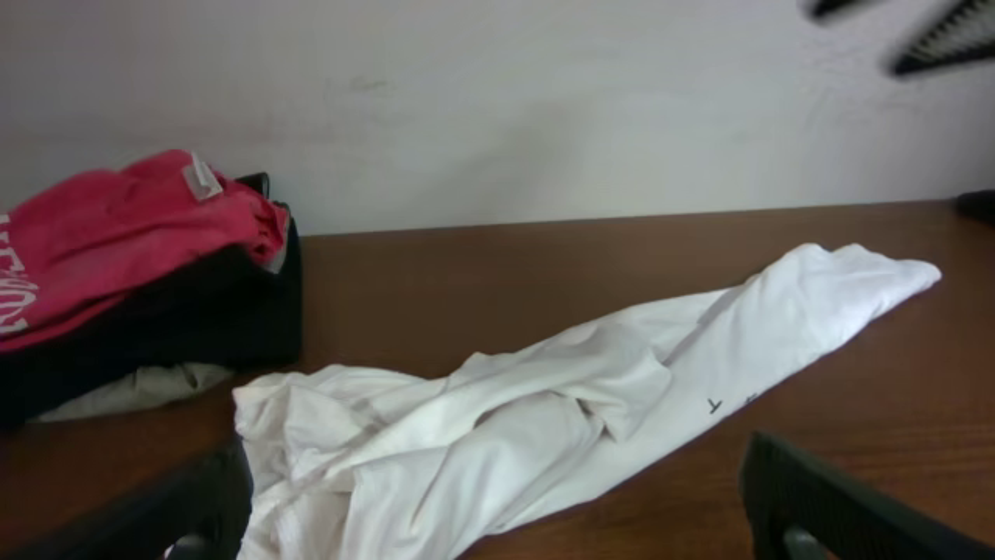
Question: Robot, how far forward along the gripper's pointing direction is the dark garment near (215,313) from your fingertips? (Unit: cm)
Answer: 25.9 cm

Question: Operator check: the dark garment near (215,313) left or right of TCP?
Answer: left

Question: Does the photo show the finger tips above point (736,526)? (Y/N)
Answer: Y

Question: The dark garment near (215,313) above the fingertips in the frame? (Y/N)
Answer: Y

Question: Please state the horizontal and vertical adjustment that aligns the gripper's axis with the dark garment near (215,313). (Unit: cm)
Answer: 21.5 cm to the left, 11.7 cm down

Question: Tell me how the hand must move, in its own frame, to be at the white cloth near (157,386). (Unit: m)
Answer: 0.230 m to the left, 0.140 m down, 0.200 m forward

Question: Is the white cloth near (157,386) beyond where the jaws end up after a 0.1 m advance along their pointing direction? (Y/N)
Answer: Y

